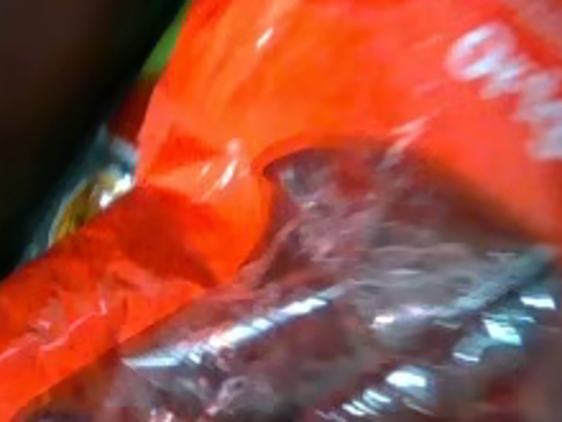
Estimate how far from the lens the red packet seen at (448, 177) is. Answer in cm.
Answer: 12.0 centimetres
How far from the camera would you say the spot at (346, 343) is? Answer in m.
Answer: 0.113 metres
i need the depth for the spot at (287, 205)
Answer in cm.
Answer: 11.6 centimetres
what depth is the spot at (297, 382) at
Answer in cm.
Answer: 11.0 centimetres
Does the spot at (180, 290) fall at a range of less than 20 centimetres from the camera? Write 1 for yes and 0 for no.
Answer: 1
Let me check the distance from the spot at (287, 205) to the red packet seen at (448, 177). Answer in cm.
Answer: 2.3 centimetres
